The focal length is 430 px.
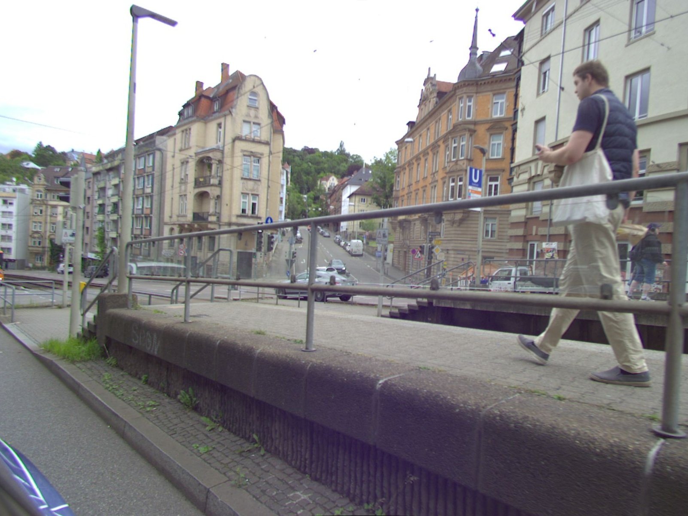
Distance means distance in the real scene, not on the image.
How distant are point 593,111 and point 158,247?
61.6 meters

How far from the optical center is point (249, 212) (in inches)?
1692

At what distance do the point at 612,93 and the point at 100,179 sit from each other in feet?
292

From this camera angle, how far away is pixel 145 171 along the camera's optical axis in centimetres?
5993

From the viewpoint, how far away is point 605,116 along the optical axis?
6.86 ft

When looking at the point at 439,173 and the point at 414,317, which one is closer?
the point at 414,317

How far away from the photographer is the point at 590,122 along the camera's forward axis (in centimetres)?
216

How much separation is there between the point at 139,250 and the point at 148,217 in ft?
19.1

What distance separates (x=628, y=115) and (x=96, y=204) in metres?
88.3

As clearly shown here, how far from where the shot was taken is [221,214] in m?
44.0

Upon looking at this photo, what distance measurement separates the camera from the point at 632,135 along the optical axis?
2.06m

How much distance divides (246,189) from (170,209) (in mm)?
16380

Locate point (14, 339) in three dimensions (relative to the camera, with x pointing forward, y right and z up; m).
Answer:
(8.63, -6.36, -1.54)

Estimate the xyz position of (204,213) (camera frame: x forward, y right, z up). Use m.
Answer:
(46.96, -14.94, 4.68)

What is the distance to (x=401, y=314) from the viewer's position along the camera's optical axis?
1275 centimetres

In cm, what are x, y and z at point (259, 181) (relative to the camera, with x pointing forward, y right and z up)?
(4323, -833, 737)

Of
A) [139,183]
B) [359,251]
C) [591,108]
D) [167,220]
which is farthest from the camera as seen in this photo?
[359,251]

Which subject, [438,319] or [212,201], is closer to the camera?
[438,319]

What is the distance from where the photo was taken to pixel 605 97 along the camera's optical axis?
227 cm

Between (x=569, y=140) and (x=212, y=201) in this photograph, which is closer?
(x=569, y=140)

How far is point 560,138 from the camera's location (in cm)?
238

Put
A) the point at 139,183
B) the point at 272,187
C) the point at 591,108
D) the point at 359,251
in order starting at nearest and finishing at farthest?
the point at 591,108
the point at 272,187
the point at 139,183
the point at 359,251

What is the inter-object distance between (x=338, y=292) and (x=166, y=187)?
4376cm
